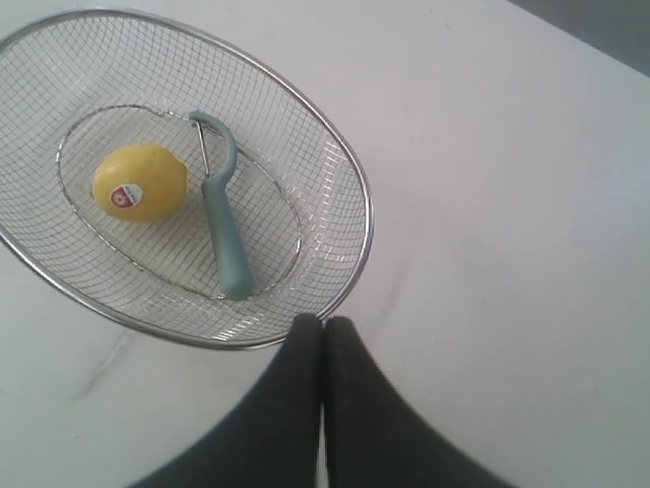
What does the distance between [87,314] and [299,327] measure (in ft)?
1.07

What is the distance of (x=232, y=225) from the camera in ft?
1.23

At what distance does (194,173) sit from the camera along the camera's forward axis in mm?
419

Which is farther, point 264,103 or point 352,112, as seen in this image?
point 352,112

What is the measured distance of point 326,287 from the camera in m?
0.37

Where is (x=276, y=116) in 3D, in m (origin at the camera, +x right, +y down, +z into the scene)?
(-0.038, -0.086, 0.407)

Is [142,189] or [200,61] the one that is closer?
[142,189]

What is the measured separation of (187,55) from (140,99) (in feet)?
0.22

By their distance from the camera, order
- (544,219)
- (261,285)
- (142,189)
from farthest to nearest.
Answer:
(544,219)
(261,285)
(142,189)

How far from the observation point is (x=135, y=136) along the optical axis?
43.0 cm

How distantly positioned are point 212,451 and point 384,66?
45.5cm

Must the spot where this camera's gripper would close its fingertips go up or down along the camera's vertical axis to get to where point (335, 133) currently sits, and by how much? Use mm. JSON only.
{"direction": "up", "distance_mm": 99}

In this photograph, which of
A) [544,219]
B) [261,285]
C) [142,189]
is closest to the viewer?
[142,189]

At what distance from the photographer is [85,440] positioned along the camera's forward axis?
35.0 centimetres

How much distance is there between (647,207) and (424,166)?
0.21 metres

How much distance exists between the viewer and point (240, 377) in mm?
374

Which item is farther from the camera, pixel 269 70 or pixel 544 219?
pixel 544 219

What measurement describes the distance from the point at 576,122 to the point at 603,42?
11.0 cm

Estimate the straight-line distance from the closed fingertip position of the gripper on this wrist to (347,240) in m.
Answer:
0.26

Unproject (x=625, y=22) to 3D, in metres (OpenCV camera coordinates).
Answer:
(0.317, -0.210, 0.530)

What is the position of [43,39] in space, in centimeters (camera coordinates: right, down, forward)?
(-21.4, -14.0, 38.6)

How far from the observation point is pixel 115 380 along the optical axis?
14.38 inches

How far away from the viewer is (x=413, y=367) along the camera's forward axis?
1.277ft

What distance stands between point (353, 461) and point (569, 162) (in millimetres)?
471

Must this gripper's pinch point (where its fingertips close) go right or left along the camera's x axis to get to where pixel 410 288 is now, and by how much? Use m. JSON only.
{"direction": "right", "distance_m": 0.072}

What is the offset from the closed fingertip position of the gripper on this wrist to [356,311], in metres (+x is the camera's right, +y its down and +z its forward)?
(0.027, 0.039, 0.279)

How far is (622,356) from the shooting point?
41.2cm
